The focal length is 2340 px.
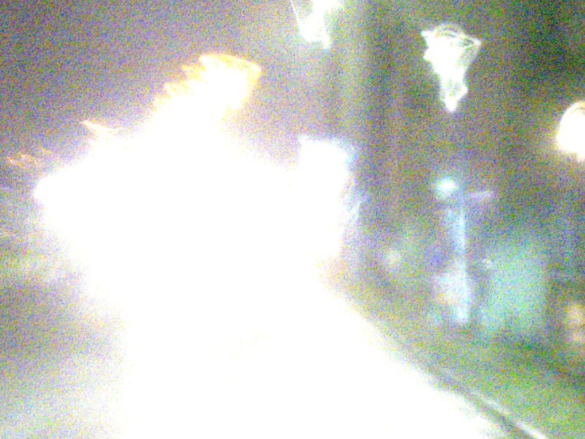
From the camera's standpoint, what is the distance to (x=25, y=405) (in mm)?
17390

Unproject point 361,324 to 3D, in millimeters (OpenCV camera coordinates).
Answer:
(2285, 3448, 77320)

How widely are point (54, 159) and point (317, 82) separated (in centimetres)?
1091

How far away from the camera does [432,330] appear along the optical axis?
28029mm

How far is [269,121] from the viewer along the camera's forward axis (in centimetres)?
7714

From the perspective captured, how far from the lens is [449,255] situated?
117ft

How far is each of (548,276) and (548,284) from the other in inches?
3.2

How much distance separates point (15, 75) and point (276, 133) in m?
22.5

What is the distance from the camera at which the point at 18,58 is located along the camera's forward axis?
55306mm

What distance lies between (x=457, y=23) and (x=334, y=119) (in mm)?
40614

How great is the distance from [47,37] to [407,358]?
135ft

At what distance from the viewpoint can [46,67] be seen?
63762 mm

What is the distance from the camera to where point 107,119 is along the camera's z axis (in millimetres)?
70701

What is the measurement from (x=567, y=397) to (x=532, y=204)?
20.7ft

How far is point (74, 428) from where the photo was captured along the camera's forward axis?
15.3 meters

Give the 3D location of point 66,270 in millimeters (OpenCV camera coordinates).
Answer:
(-6824, 1532, 70606)

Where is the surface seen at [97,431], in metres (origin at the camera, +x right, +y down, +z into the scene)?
(-1.32, 1.43, 15.91)

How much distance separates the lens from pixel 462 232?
30.6 m
